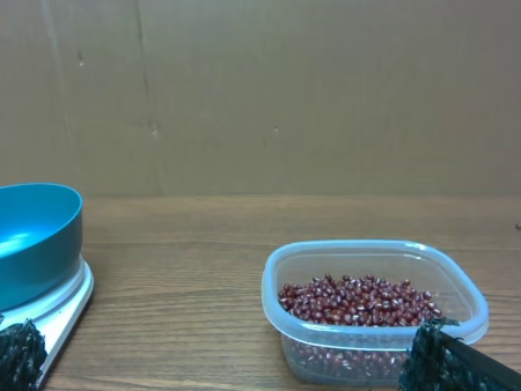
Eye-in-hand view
* **fingers to the bowl located at (7, 256) forward along the approach axis (cm):** 17.8
* **end effector lateral offset to the bowl located at (7, 256) (cm; count left as positive):** 17.6
